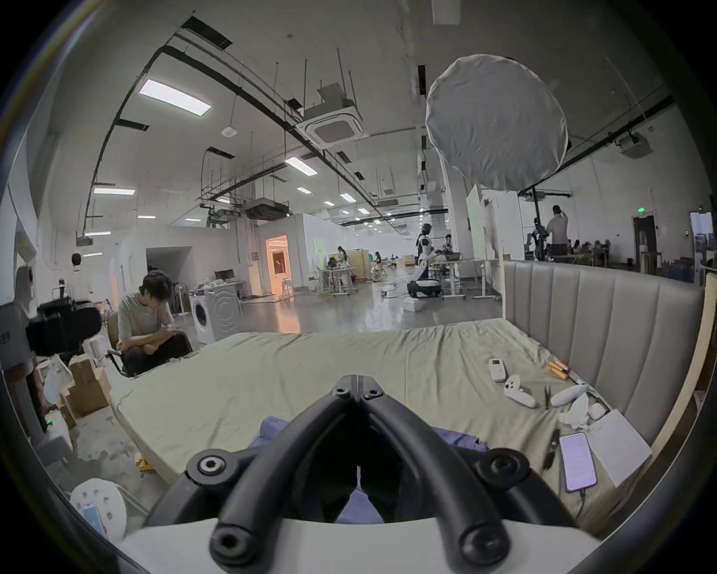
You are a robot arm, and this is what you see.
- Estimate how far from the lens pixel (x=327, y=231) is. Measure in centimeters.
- The depth is 791.6 cm.
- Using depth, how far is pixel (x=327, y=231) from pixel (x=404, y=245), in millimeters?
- My estimate is 2994 mm.
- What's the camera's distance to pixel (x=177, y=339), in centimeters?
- 113.4 cm or so.
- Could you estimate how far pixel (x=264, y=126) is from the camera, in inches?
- It's 174.6 in away.
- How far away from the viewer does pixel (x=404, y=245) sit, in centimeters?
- Looks like 711.4 cm.
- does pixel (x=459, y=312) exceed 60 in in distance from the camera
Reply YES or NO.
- YES.
